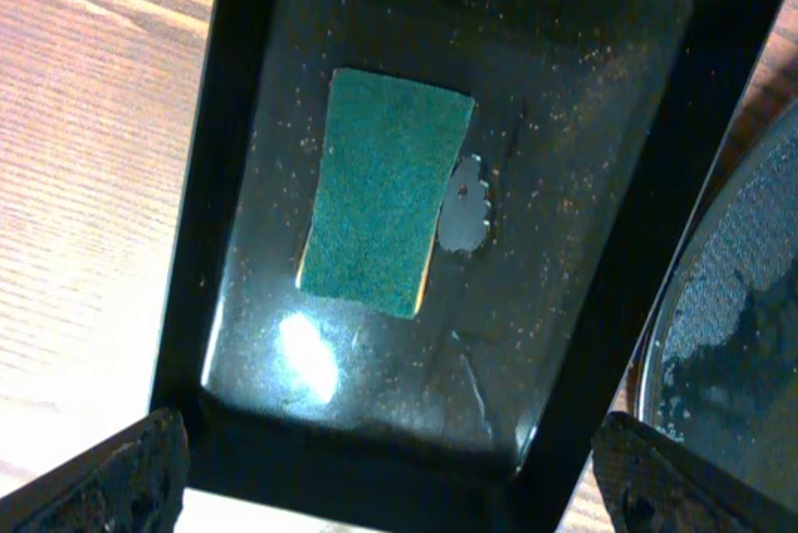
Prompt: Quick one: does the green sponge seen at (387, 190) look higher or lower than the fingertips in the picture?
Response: higher

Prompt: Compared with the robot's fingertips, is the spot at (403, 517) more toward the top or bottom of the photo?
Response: bottom

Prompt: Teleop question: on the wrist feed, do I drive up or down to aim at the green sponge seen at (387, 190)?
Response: up

